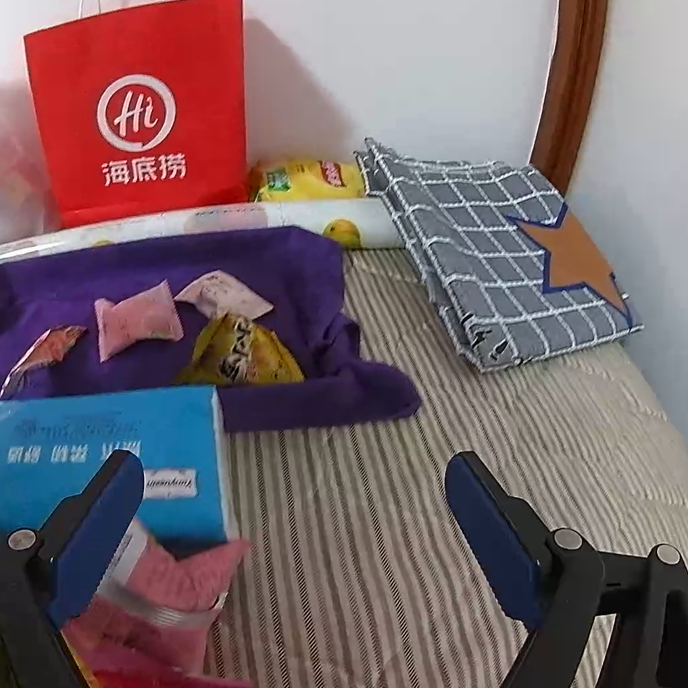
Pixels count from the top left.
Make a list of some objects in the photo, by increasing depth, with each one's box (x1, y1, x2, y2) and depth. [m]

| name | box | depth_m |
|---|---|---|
| pink snack bag | [65, 520, 249, 674] | 0.120 |
| yellow snack packet | [175, 314, 305, 385] | 0.248 |
| pink packet | [95, 281, 184, 362] | 0.312 |
| pink packet | [175, 270, 274, 320] | 0.333 |
| folded gray plaid cloth | [356, 139, 643, 370] | 0.355 |
| yellow snack packet | [250, 159, 366, 201] | 0.459 |

